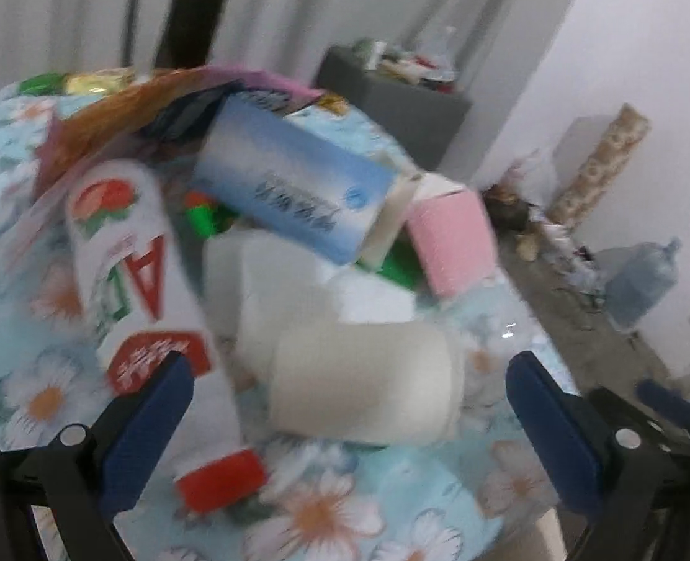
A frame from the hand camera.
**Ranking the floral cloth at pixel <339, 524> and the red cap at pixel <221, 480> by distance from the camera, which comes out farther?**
floral cloth

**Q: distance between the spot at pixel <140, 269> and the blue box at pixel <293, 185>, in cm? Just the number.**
12

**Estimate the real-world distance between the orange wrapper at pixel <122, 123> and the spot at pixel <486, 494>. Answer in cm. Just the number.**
31

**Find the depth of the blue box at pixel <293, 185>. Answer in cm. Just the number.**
25

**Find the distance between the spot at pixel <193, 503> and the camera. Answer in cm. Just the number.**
13

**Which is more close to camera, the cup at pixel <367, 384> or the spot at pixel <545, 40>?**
cup at pixel <367, 384>

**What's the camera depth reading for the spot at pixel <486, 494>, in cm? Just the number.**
20

